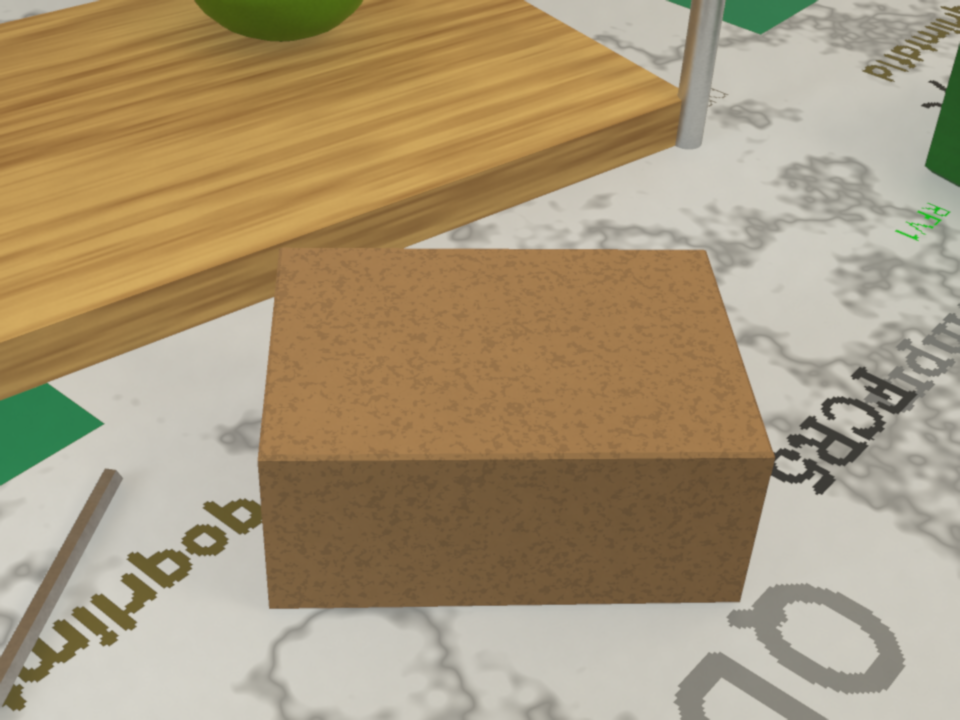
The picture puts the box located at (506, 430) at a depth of 25.4 centimetres.
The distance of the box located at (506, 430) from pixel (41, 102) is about 21.5 centimetres.
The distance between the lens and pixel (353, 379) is 26.4 centimetres.
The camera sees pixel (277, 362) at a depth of 26.7 centimetres.
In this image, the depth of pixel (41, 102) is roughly 39.8 centimetres.
